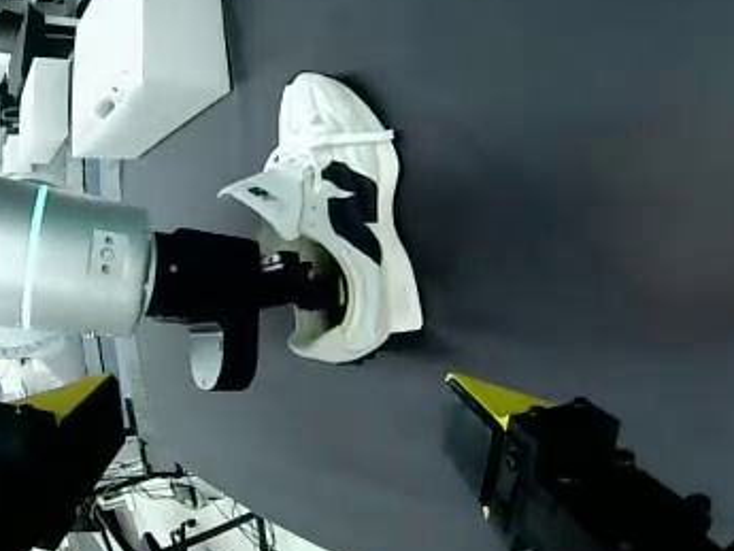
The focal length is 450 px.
From the camera's point of view, which is nearer: the spot at (398, 3) or the spot at (124, 86)?
Options: the spot at (398, 3) | the spot at (124, 86)
the spot at (398, 3)
How distant is the spot at (124, 86) from the spot at (613, 264)?
Options: 88.9 cm | 49.3 cm
88.9 cm
Where along the depth axis is the spot at (286, 41), counting from the camera?
Options: 49.5 cm | 98.4 cm
49.5 cm
